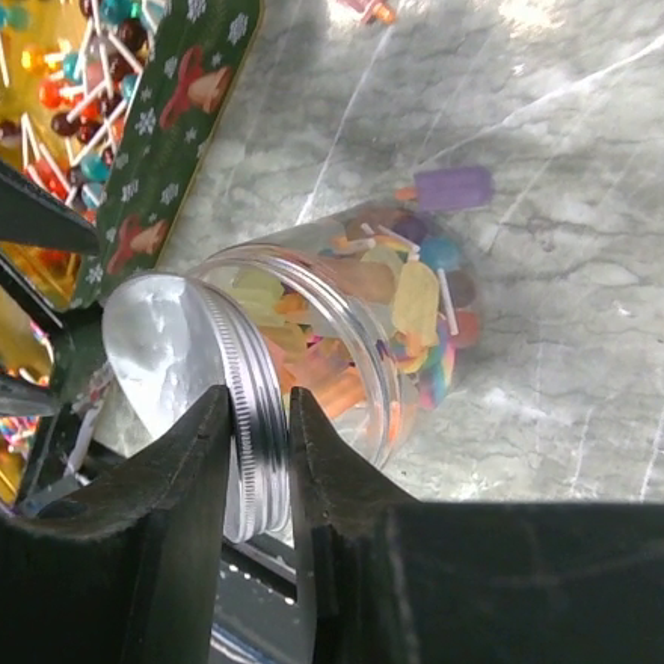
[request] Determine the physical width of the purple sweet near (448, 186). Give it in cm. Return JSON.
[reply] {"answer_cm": 1.6}
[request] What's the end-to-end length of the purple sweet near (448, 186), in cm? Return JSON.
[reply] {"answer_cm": 3.6}
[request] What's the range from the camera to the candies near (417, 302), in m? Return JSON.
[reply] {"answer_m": 0.192}
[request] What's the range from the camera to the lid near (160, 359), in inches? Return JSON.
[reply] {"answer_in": 7.0}
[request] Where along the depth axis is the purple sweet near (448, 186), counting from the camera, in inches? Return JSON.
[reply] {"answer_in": 8.8}
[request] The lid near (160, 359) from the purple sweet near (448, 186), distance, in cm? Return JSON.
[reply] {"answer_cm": 12.5}
